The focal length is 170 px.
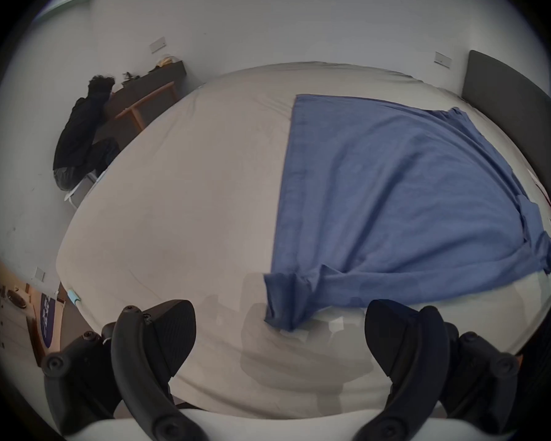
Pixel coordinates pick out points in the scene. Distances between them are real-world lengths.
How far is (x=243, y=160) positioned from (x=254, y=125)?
121 millimetres

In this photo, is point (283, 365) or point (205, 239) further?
point (205, 239)

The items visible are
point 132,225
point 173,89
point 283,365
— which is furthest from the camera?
point 173,89

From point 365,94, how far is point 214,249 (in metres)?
0.574

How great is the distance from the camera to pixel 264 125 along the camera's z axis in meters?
0.316

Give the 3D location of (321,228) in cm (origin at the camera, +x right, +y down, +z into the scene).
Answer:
(4.6, 0.8, 17.1)

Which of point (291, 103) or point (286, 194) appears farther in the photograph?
point (291, 103)

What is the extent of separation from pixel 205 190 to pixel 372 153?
0.254 metres

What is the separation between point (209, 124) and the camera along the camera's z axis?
1.215 ft

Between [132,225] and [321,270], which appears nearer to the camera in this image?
[321,270]

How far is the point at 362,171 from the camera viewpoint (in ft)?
0.686

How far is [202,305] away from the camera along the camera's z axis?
144mm

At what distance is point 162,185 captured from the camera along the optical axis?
26.1 centimetres

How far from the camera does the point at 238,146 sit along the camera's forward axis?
283 mm

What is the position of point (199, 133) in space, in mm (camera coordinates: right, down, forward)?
(-177, -202, 350)

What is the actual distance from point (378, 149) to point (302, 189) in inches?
6.09

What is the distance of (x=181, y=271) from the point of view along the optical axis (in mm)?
167

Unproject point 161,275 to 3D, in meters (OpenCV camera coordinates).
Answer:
(-0.131, 0.063, 0.167)

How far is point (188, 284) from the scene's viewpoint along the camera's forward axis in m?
0.158

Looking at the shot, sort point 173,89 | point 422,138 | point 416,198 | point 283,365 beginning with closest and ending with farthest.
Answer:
1. point 283,365
2. point 416,198
3. point 422,138
4. point 173,89

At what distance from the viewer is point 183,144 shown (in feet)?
1.101

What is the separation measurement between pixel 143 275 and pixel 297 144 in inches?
11.32

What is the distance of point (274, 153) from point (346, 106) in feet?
0.847
